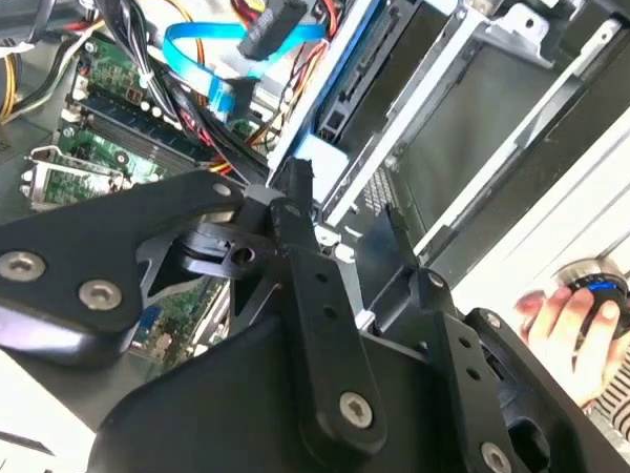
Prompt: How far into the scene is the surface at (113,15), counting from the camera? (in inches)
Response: Roughly 8.2 in from the viewpoint.

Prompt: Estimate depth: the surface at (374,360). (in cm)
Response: The depth is 8.4 cm.

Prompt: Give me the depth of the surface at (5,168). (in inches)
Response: Roughly 11.4 in.

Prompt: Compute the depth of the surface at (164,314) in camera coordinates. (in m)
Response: The depth is 0.428 m.

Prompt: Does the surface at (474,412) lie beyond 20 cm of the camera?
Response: No.

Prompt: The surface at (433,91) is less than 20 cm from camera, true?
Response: No.

